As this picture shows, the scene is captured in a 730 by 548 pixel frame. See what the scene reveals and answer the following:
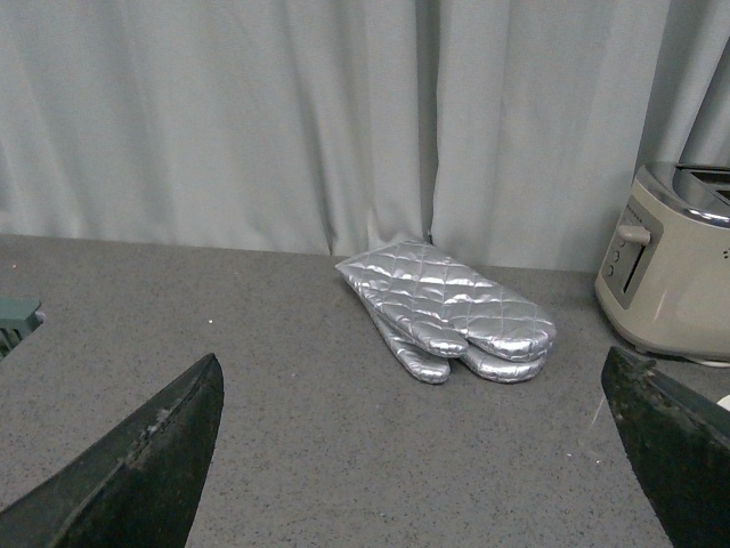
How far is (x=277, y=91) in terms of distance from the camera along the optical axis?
0.581 meters

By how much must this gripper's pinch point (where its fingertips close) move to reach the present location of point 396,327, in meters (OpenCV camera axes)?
(0.026, 0.034, 0.414)

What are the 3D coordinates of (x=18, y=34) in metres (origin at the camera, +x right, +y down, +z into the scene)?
(-0.432, -0.308, 0.566)

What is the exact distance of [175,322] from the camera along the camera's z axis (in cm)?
56.1

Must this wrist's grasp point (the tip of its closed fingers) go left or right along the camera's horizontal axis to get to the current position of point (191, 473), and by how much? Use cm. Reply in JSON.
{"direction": "left", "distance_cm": 4.2}

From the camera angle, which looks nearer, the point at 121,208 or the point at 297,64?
the point at 297,64

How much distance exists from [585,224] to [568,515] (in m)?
0.409

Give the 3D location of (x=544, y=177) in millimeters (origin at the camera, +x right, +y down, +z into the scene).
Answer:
(244, -140, 615)

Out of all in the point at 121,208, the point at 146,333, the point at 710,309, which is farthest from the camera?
the point at 121,208

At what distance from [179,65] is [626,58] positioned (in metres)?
0.542

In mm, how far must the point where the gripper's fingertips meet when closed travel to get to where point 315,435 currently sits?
352

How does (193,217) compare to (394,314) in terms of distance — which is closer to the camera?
(394,314)

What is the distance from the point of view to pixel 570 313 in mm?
602

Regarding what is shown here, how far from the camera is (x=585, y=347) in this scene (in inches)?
21.49

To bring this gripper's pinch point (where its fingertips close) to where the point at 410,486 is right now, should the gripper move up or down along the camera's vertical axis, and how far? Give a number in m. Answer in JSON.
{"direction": "down", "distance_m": 0.156}

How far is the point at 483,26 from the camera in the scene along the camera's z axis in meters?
0.506

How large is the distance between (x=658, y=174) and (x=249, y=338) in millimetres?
511

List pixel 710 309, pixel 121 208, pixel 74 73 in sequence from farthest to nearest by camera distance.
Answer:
pixel 121 208 → pixel 74 73 → pixel 710 309

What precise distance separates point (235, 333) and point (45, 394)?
19.8 centimetres

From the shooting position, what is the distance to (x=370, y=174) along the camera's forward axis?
2.101 ft

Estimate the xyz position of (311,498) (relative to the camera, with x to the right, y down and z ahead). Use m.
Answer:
(-0.043, 0.179, 0.373)

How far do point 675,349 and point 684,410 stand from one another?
0.529 metres

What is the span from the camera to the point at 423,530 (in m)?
0.353

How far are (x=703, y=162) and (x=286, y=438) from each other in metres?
0.609

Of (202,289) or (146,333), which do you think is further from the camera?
(202,289)

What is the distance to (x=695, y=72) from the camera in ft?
1.724

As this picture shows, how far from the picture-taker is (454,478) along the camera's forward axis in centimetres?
39.2
